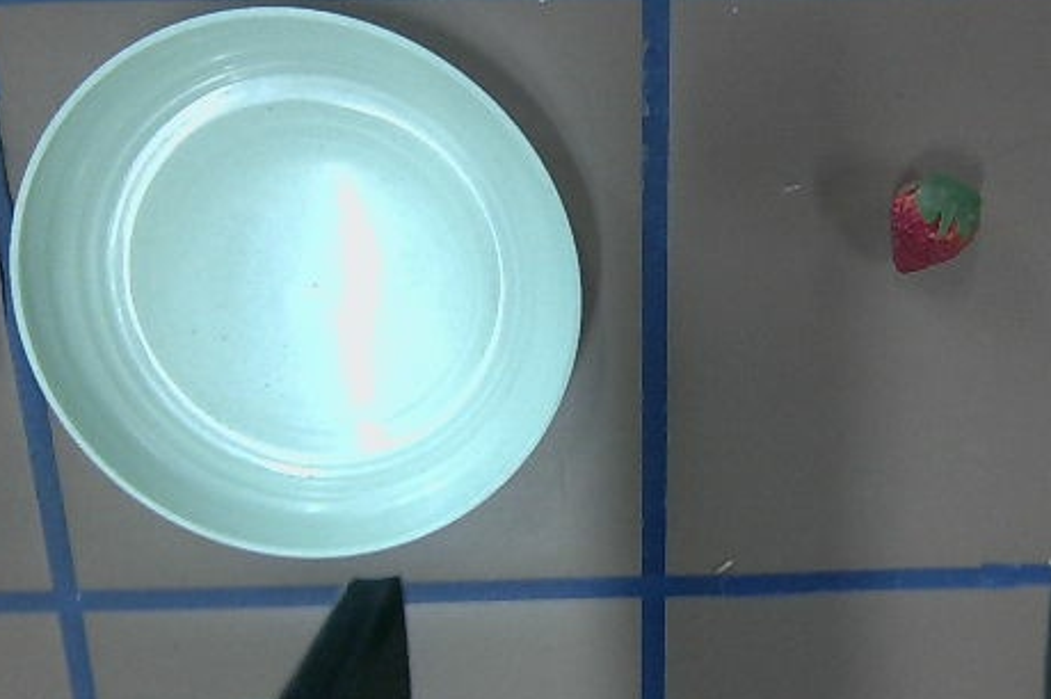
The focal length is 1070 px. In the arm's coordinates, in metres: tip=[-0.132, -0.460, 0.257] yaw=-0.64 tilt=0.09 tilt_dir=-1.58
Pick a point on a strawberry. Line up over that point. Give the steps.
Strawberry: at (937, 209)
Spot straight below the gripper: (658, 261)
Error right in the picture: about 0.097 m
Error up in the picture: about 0.022 m
Picture right, in the arm's axes = (cos(yaw), sin(yaw)) = (cos(-0.64), sin(-0.64)) = (0.802, -0.597)
Picture up, in the arm's axes = (-sin(yaw), cos(yaw)) = (0.597, 0.802)
Move = error right * picture right + error up * picture up = 0.097 * (0.802, -0.597) + 0.022 * (0.597, 0.802) = (0.091, -0.040) m
New position = tip + move = (-0.132, -0.460) + (0.091, -0.040) = (-0.041, -0.500) m
Distance to move = sqrt(0.091^2 + (-0.040)^2) = 0.099 m
Lined up to begin with (within 0.02 m)? 0.099 >= 0.02, so no
